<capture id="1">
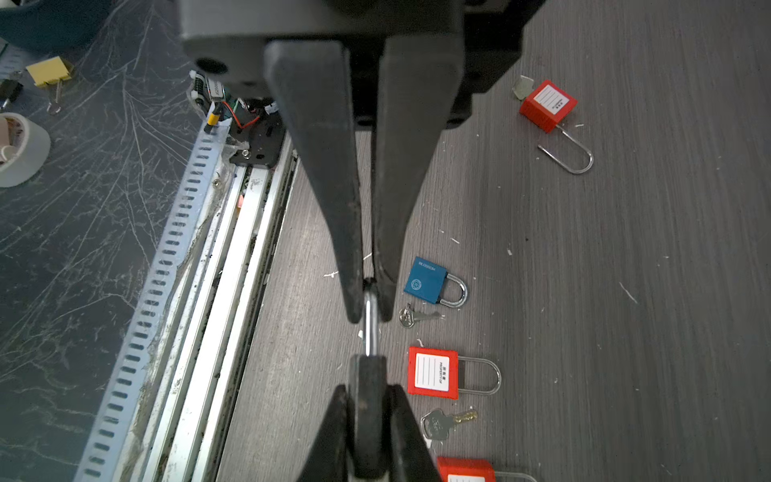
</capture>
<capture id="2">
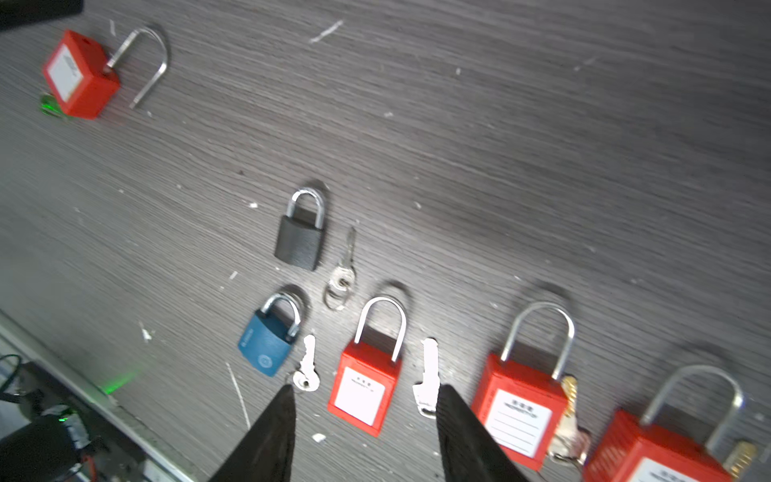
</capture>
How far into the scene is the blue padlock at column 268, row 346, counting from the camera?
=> The depth is 19.8 cm.
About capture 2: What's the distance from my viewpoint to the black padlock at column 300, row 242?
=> 17.9 cm from the camera.
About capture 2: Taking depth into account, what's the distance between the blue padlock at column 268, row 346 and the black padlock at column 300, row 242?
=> Roughly 7.9 cm.
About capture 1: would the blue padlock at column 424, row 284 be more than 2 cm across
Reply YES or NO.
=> YES.
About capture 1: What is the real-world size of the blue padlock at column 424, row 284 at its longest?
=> About 6.3 cm.
